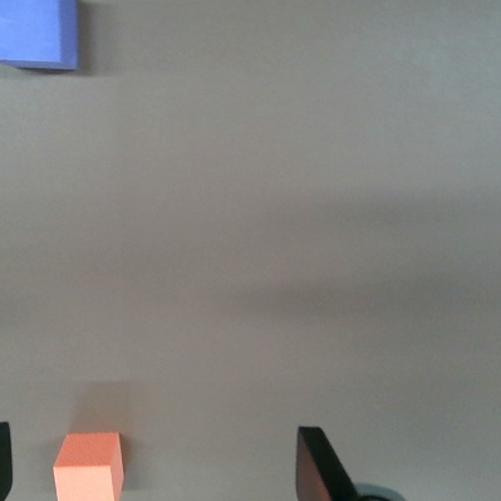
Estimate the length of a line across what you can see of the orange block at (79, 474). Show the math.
True size ≈ 7.7 cm
Opposite edges: (54, 476), (123, 473)
Size in the image = √((123 − 54)² + (476 − 473)²) = 69 px
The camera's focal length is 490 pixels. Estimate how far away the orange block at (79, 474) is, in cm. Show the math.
Distance from the camera = focal length × true size / size in the image = 490 × 7.7 / 69 = 54.7 cm
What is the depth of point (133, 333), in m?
0.52
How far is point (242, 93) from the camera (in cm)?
45.5
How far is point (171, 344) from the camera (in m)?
0.53
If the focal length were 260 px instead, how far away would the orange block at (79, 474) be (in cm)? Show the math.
Distance from the camera = focal length × true size / size in the image = 260 × 7.7 / 69 = 29.0 cm
